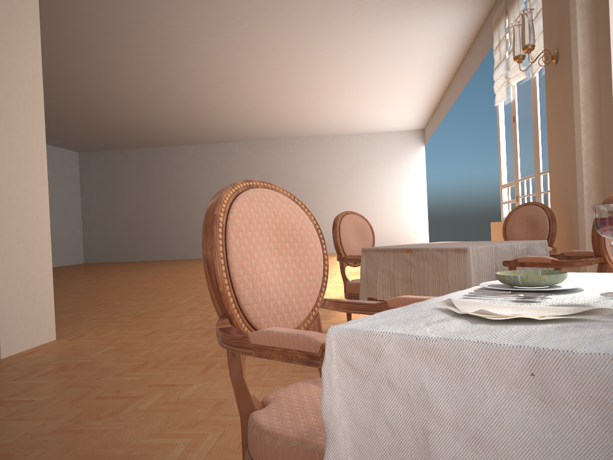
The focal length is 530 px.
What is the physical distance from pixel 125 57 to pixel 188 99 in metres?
3.13

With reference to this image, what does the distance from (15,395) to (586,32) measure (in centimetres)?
405

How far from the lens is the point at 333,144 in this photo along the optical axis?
59.2 ft

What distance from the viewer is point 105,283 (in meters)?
9.80

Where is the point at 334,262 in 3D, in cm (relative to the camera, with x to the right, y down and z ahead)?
(69, 63, 1288)

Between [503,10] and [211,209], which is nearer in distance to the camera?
[211,209]

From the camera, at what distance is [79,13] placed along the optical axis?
7.47 m

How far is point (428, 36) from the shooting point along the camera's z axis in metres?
9.04

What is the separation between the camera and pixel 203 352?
363cm

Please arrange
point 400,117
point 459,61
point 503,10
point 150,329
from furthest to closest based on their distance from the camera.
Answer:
point 400,117
point 459,61
point 503,10
point 150,329

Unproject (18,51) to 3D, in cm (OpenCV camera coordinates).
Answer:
(-220, -141, 406)

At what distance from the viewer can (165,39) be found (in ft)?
28.2

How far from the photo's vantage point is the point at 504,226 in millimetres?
3897

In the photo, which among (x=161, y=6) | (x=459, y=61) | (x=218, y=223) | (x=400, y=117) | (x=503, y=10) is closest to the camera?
(x=218, y=223)

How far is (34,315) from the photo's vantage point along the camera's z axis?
4.11 meters

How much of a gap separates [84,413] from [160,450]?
0.67 metres

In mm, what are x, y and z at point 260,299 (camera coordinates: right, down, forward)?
(-105, 143, 1199)

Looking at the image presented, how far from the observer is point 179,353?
12.0ft

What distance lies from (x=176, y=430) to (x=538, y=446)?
6.40 ft

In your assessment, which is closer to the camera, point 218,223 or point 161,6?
point 218,223

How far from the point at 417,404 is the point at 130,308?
6.01 metres

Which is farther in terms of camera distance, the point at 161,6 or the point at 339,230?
the point at 161,6

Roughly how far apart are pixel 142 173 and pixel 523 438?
1945cm
